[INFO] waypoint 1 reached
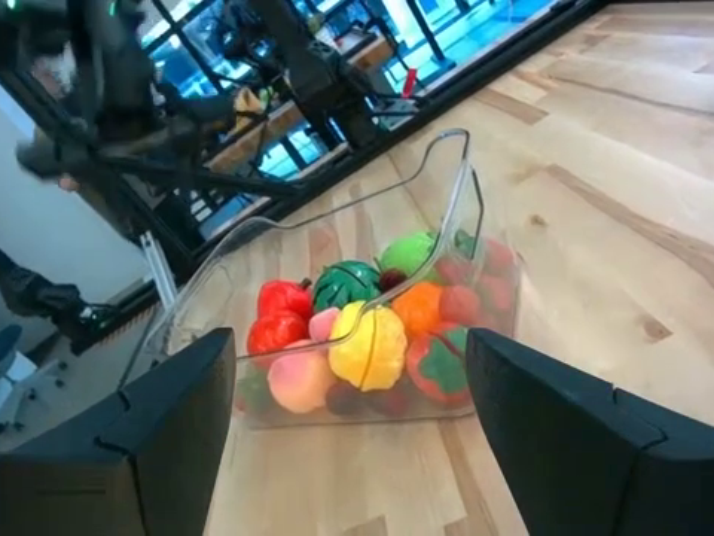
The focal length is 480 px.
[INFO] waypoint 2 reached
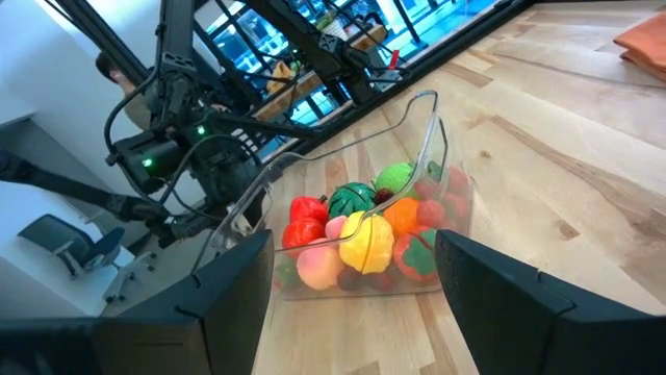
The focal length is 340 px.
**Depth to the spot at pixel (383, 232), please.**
Its depth is about 293 mm.

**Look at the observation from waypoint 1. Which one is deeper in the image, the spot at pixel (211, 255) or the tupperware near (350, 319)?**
The spot at pixel (211, 255) sits farther back.

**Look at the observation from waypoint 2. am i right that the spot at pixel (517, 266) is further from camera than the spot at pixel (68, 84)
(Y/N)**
N

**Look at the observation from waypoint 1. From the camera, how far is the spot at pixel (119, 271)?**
It's about 3360 mm away.

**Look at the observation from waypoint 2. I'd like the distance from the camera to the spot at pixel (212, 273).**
About 74 mm from the camera.

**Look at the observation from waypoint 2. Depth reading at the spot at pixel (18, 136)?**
The camera is 2972 mm from the spot at pixel (18, 136).

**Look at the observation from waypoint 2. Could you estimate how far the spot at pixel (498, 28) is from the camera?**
Maybe 656 mm.

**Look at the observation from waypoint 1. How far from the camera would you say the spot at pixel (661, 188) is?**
It's roughly 345 mm from the lens.

